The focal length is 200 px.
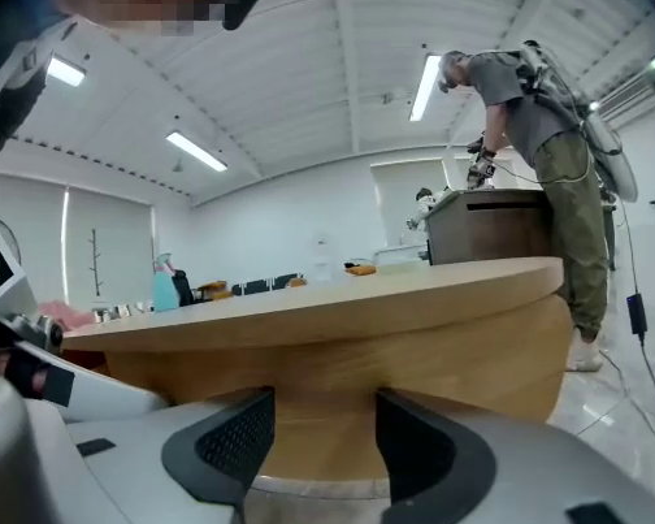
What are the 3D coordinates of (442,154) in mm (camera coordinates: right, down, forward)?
(2282, -2227, 3457)

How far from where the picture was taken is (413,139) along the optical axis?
10.804 ft

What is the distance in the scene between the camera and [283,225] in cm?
368.1

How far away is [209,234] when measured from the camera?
385.1 cm

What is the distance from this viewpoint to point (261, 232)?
3723mm

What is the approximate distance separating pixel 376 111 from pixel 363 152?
33.34 inches

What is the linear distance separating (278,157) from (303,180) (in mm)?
617

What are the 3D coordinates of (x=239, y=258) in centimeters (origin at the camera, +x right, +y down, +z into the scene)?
(-175.7, -10.7, 374.9)

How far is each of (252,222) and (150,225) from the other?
6.477 ft

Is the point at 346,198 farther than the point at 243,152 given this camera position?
Yes

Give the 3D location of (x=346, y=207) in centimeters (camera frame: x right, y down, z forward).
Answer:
(34.3, -100.7, 357.7)

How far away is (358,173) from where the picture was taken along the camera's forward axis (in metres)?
3.596

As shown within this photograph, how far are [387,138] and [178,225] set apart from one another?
438.6 cm

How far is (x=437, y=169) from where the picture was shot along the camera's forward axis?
3.479m

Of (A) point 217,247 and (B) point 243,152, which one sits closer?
(B) point 243,152

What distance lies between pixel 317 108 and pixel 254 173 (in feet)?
5.392

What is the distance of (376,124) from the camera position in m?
2.913

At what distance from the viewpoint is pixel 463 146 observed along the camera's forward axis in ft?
11.135

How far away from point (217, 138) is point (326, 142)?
178.9 centimetres

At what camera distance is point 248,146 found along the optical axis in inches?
114.98
